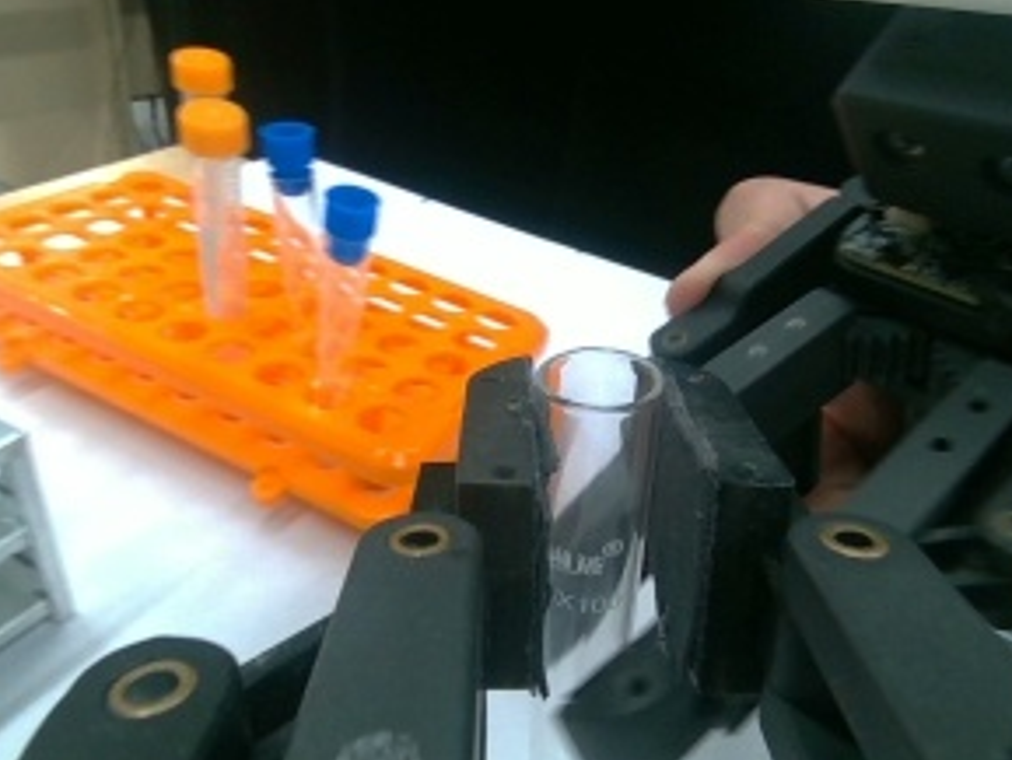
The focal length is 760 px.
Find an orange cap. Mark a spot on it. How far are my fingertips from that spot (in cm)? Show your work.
Where the fingertips would meet: pixel (578, 426), depth ≈ 11.2 cm
Orange cap: pixel (208, 117), depth ≈ 24.5 cm
Ahead = object depth - fingertip depth = 24.5 - 11.2 = 13.3 cm
Right of the fingertips ≈ -10.8 cm
Down from the fingertips ≈ -9.8 cm
Total distance = √(ahead² + right² + down²) = √(13.3² + (-10.8)² + (-9.8)²) = 19.7 cm
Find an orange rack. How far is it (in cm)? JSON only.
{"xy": [71, 264], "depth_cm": 31.5}
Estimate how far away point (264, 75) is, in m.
1.342
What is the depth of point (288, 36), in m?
1.317
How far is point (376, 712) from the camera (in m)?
0.053
